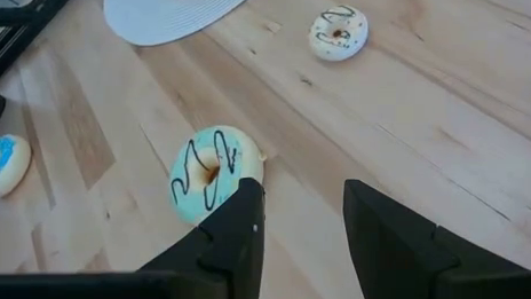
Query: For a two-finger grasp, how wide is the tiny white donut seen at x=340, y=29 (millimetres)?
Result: about 47 millimetres
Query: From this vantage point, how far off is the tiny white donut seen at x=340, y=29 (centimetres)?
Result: about 29.8 centimetres
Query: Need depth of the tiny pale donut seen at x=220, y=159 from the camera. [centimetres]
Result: about 28.6 centimetres
